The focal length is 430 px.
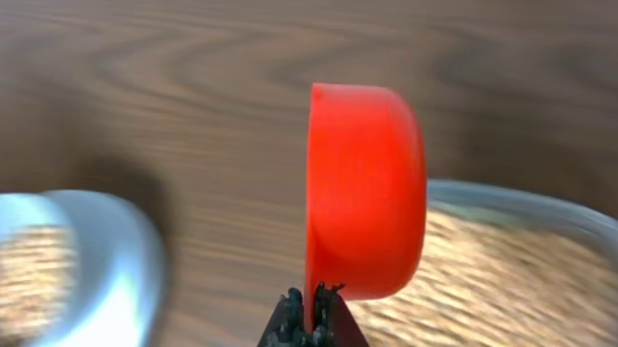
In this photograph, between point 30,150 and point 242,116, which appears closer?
point 242,116

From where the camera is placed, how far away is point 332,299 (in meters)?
0.09

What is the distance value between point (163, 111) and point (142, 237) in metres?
0.12

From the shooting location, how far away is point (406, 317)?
9.43 inches

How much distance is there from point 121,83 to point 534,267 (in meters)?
0.38

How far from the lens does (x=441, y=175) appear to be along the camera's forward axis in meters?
0.32

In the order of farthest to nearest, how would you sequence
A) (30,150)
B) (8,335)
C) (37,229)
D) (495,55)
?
(30,150) > (495,55) > (37,229) > (8,335)

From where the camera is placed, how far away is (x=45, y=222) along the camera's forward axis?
1.005 feet

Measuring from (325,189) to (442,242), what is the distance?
7.01 inches

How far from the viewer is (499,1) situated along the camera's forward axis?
1.191 feet

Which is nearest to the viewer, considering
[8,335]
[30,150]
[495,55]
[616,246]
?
[616,246]

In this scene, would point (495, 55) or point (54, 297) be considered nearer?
point (54, 297)

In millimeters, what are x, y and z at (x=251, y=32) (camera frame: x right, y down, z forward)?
(-54, -132, 400)

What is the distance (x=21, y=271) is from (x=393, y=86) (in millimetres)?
313

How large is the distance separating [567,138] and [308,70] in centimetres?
20.8

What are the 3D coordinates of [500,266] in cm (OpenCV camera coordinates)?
(10.9, 5.3, 24.5)

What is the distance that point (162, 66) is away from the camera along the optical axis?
1.329ft

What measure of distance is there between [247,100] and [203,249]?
13.3 centimetres

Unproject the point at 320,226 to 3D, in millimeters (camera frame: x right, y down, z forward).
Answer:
(2, 12, 94)

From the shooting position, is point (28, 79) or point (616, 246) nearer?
point (616, 246)

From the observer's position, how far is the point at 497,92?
0.33 metres

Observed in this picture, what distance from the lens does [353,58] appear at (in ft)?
1.21

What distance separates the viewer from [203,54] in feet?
1.32
